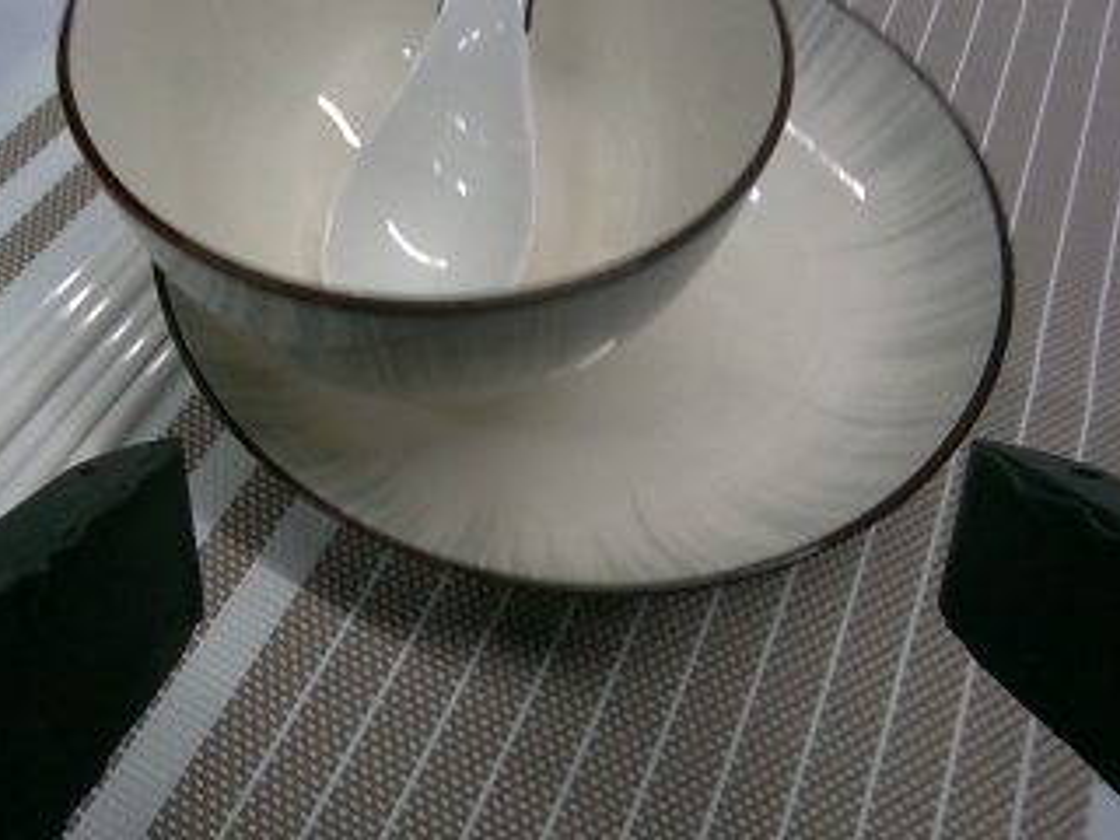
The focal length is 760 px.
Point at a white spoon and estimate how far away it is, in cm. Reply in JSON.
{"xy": [435, 197], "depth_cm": 16.0}
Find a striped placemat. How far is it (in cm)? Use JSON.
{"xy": [404, 698], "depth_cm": 14.4}
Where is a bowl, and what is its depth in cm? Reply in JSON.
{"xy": [225, 96], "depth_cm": 15.4}
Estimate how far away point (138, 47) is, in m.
0.130
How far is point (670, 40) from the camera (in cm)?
15.0
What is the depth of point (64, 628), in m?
0.064
